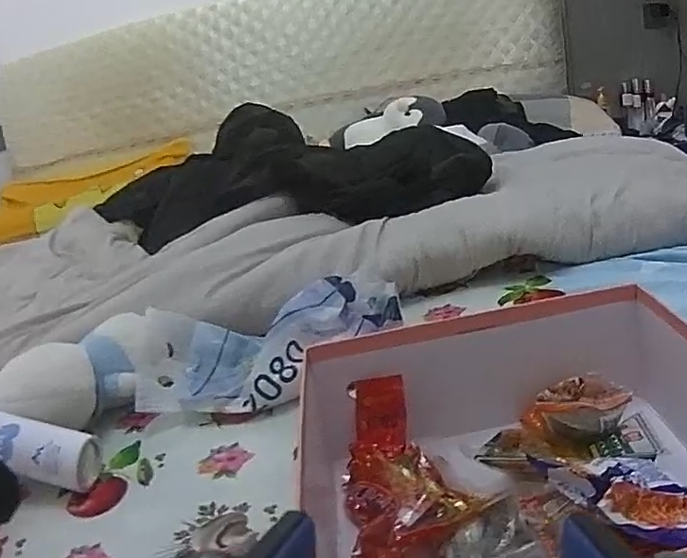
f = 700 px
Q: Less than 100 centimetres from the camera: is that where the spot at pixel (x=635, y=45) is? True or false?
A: false
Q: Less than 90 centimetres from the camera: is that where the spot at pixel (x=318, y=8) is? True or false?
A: false
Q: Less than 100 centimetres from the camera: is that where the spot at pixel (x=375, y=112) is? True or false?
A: false
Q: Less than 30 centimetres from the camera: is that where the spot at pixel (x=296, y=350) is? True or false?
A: false
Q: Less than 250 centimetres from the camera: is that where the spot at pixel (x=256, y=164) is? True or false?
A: true
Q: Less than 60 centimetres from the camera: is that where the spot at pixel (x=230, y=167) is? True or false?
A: false
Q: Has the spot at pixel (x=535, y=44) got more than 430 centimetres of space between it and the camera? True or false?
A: false
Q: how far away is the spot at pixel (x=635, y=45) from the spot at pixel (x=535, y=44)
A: approximately 35 centimetres
